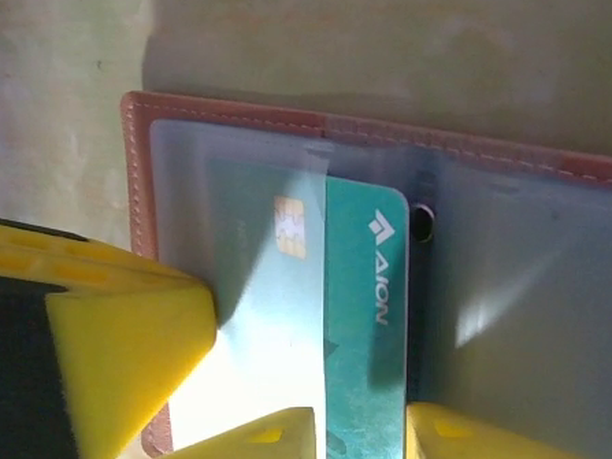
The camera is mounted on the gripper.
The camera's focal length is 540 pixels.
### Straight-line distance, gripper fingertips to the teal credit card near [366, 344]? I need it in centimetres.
About 1.5 cm.

